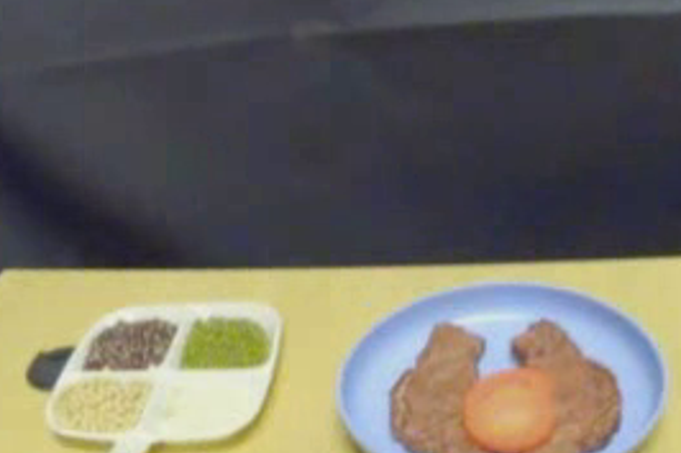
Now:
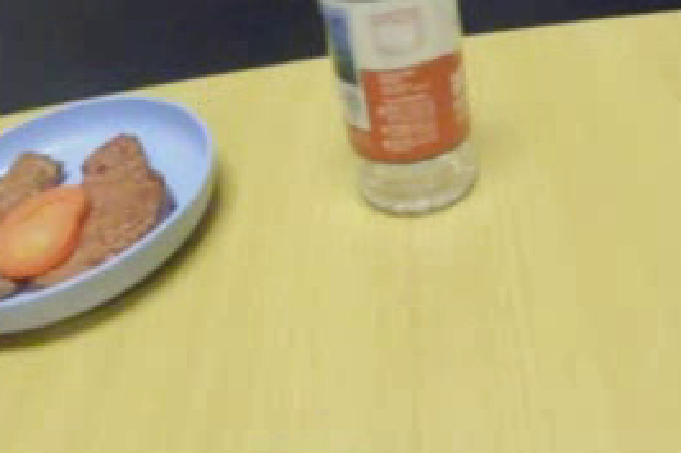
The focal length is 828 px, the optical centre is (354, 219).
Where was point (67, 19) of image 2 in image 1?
[414, 175]
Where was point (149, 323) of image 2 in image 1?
out of view
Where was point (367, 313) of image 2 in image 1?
out of view
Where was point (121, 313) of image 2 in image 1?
out of view
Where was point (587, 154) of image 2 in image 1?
out of view
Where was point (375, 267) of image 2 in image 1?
out of view
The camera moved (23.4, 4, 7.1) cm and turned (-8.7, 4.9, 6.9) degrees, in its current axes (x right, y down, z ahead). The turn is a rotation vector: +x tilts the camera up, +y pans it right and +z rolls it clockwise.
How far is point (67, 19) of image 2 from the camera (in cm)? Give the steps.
Same point in image 1: (414, 175)
Lens distortion: too large to triangulate
Depth by eye ≈ 68.7 cm
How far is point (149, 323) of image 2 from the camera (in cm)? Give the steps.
Same point in image 1: out of view, so can't triangulate
Depth by eye ≈ 38.1 cm
